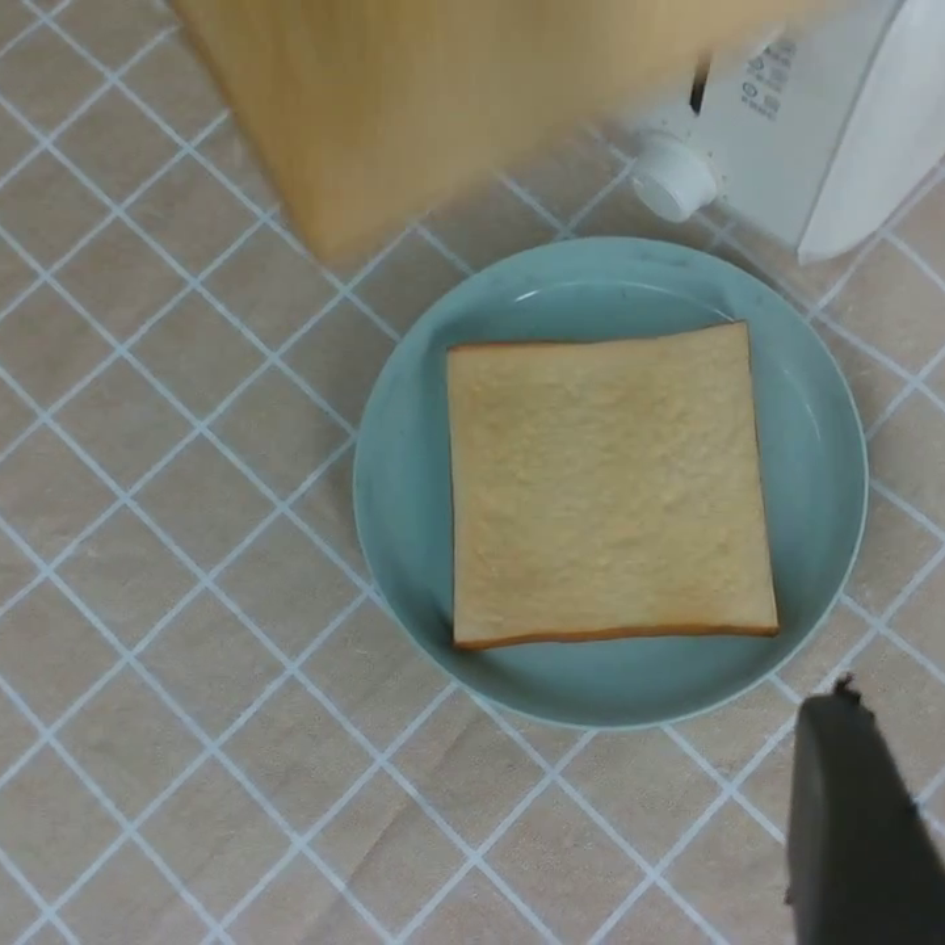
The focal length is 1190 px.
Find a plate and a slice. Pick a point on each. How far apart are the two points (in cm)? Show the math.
Plate: at (586, 290), depth ≈ 47.4 cm
Slice: at (603, 431), depth ≈ 42.6 cm
Gap in the image plane ≈ 5.9 cm
Depth gap = 47.4 - 42.6 = 4.8 cm
Straight-line distance = √(gap in the image plane² + depth gap²) = √(5.9² + 4.8²) = 7.6 cm
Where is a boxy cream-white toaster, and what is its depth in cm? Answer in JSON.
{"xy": [813, 122], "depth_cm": 36.8}
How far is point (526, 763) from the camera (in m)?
0.43
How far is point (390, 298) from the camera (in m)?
0.49
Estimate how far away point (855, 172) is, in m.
0.38
